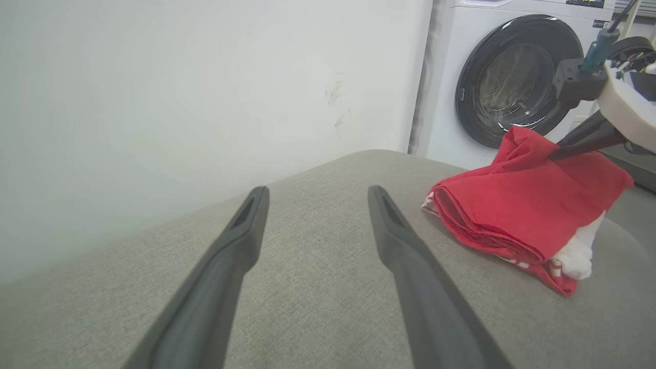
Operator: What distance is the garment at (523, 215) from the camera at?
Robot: 26.6 centimeters
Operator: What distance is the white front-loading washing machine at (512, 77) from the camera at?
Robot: 97.5 centimeters
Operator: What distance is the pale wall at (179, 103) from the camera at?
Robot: 46.1 centimeters
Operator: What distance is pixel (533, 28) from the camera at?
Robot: 85.9 centimeters
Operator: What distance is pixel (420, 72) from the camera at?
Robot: 104.6 centimeters
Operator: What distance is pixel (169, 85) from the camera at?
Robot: 44.1 centimeters
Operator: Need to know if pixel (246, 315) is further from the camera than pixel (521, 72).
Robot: no
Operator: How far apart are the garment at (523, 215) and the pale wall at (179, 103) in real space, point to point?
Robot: 55.1 centimeters
